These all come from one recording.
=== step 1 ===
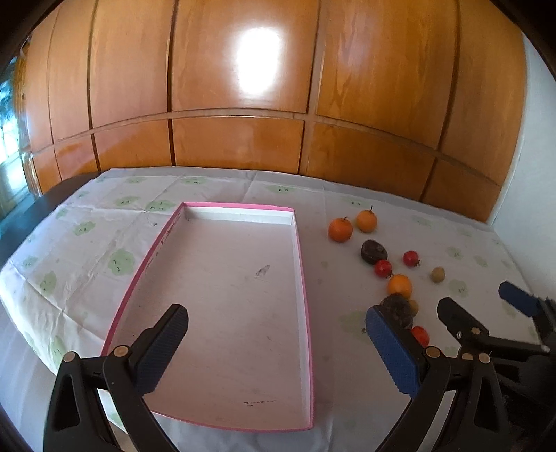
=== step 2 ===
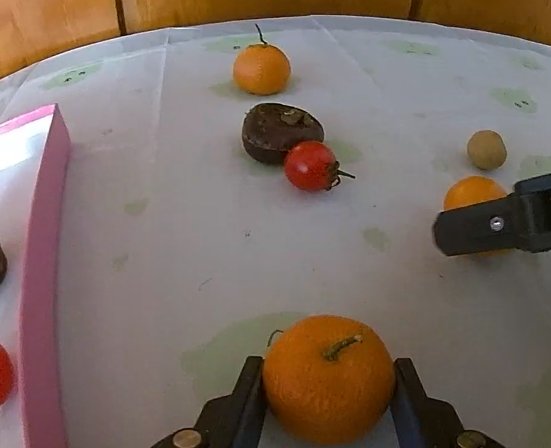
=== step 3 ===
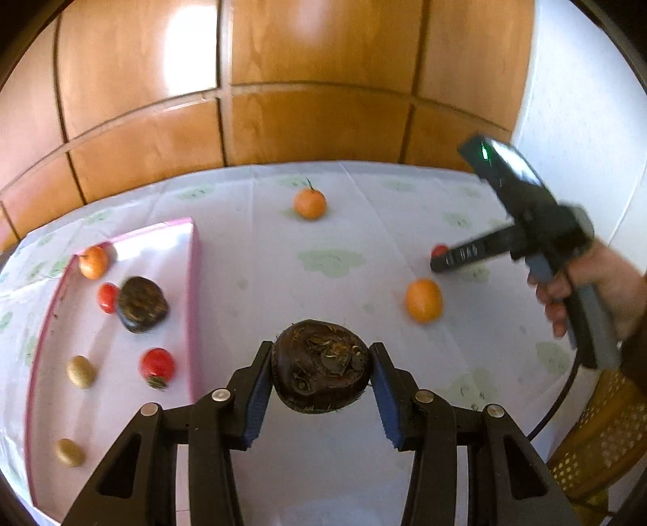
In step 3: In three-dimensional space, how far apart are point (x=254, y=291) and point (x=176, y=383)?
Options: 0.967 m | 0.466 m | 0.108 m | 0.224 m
0.108 m
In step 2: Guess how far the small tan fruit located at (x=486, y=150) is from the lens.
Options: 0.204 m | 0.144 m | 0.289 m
0.204 m
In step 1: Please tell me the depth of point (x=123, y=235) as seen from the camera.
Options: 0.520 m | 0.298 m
0.298 m
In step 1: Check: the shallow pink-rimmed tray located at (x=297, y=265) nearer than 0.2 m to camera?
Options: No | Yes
No
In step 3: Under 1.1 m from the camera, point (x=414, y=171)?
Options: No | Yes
Yes
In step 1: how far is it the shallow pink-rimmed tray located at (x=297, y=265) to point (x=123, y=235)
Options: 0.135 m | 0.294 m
0.294 m
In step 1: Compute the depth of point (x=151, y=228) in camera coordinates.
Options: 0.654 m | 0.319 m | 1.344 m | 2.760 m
0.319 m
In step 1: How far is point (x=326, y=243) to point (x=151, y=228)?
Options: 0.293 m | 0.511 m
0.293 m
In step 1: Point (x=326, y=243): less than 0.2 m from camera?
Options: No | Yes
No
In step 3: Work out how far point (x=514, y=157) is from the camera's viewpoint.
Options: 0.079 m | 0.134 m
0.134 m
